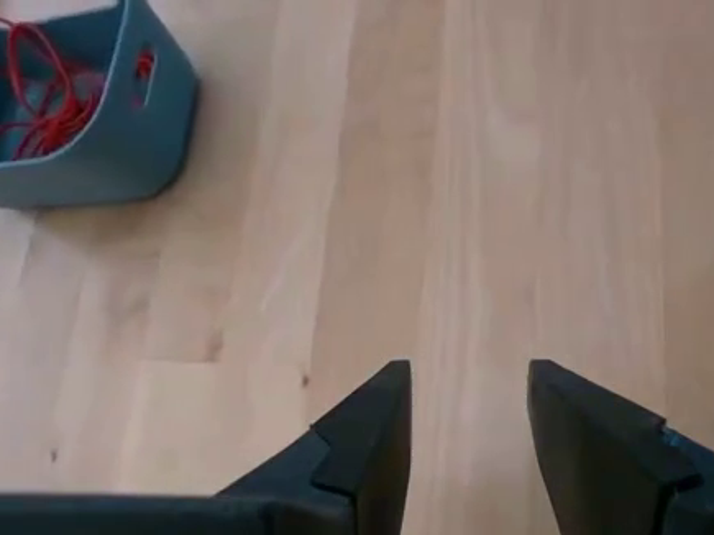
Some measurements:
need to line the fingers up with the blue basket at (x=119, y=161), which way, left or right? Left
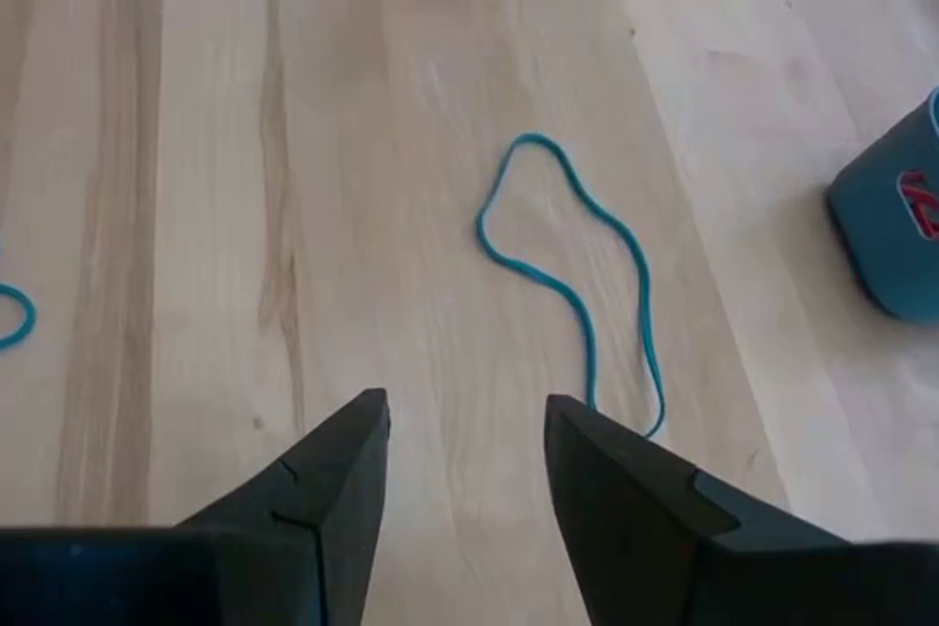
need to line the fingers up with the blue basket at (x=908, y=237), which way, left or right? Right
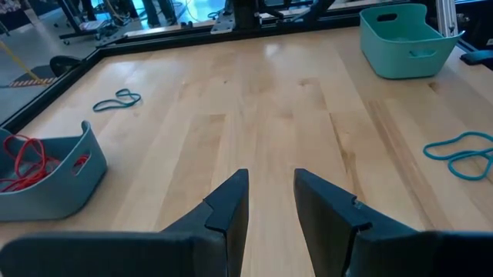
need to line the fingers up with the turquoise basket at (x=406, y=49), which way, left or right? Right
